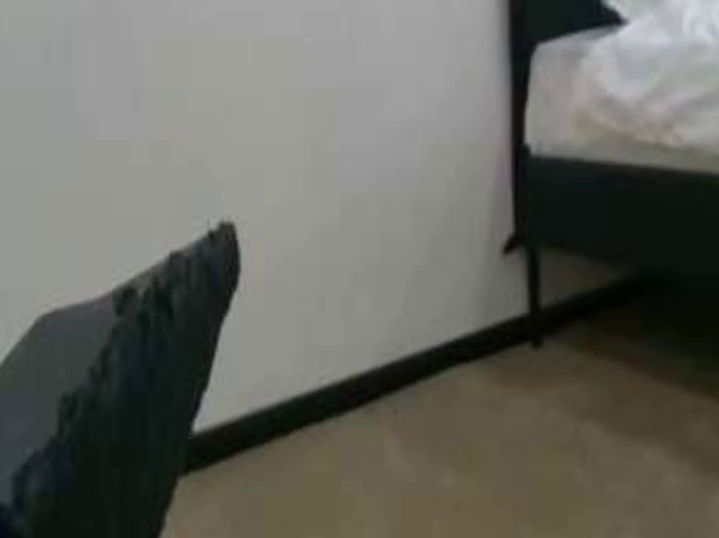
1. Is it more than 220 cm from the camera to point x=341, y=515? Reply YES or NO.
NO
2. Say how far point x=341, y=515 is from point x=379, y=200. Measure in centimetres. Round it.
Approximately 52 cm.
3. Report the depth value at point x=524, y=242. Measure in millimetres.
Depth: 1717 mm.
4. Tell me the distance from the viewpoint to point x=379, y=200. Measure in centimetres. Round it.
I'd say 155 cm.
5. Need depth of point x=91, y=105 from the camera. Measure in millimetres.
Roughly 1268 mm.
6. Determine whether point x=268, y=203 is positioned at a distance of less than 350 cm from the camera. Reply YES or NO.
YES
